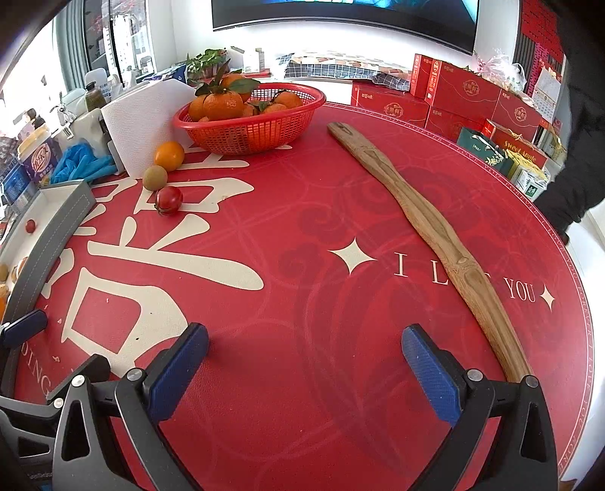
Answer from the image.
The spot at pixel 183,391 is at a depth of 7.5cm.
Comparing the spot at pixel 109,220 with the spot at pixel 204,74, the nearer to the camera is the spot at pixel 109,220.
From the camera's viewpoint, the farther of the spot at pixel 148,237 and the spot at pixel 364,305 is the spot at pixel 148,237.
